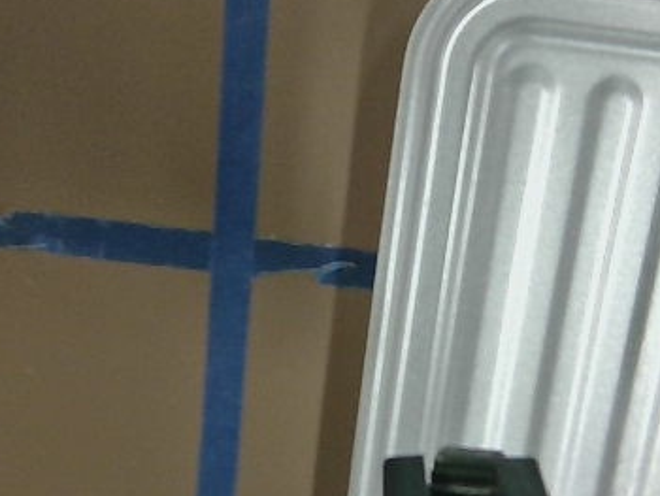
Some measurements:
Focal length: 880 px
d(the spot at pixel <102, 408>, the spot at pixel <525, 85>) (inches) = 5.1
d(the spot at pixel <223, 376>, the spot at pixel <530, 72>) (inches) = 4.1
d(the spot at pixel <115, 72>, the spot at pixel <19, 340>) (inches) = 2.8
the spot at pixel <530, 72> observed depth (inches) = 7.6
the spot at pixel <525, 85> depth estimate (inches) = 7.7
